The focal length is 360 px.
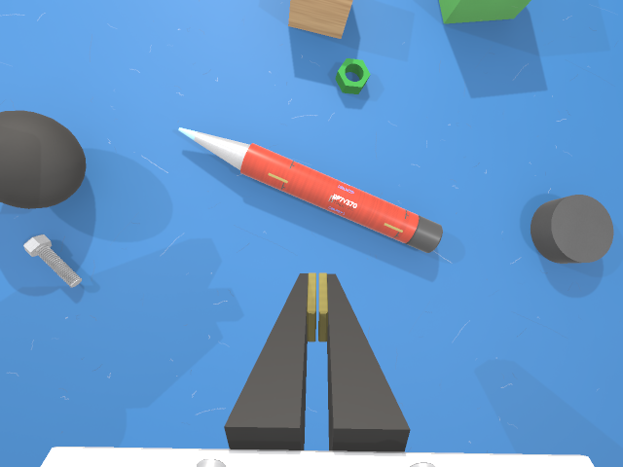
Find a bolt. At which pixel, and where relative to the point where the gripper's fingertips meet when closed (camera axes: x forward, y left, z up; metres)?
[52,259], offset (0.059, 0.125, 0.004)

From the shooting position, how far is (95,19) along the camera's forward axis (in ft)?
0.631

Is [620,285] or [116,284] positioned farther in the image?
[620,285]

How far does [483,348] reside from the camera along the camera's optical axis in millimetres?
198

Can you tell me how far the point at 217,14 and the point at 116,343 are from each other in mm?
184

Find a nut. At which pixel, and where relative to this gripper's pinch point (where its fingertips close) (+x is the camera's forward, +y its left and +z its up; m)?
[355,69], offset (0.092, -0.023, 0.110)

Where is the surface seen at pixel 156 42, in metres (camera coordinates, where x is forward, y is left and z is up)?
(0.195, 0.085, 0.104)

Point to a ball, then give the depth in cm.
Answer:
(38, 161), 14.5 cm

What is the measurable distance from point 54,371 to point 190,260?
8.1cm

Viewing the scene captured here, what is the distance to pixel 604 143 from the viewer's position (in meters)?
0.222

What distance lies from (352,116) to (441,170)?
6.0 centimetres

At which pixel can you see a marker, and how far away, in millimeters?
(323,191), 180 millimeters

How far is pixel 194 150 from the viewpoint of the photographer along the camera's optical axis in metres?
0.191

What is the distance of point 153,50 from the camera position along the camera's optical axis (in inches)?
7.64

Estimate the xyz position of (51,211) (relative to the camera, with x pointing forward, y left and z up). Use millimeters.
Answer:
(179, 130, 11)

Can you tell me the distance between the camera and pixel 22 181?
0.474 feet

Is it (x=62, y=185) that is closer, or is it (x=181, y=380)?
(x=62, y=185)

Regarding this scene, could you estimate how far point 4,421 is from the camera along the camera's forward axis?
0.545 ft

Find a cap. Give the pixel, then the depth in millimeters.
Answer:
[572,230], 195 millimeters

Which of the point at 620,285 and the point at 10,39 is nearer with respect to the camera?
the point at 10,39

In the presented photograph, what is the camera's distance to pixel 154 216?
185 mm

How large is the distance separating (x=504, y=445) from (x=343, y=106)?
20.6 cm
